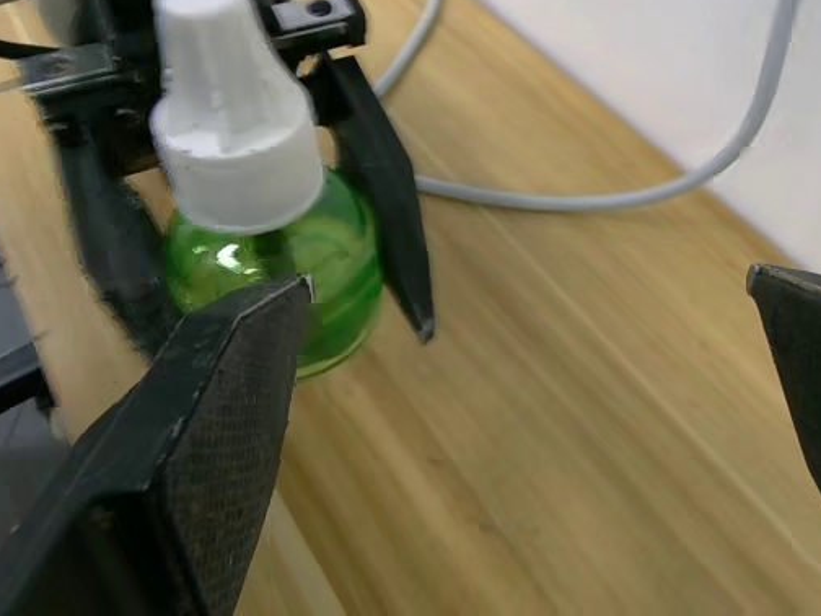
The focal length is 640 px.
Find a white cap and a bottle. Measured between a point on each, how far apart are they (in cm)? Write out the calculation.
White cap: pixel (230, 123), depth ≈ 10.7 cm
Bottle: pixel (263, 212), depth ≈ 11.5 cm
Difference across the image ≈ 1.5 cm
Depth difference = 11.5 − 10.7 = 0.8 cm
Distance = √(difference across the image² + depth difference²) = √(1.5² + 0.8²) = 1.7 cm
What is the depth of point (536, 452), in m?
0.254
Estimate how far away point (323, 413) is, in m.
0.256
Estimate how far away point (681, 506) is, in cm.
24.4
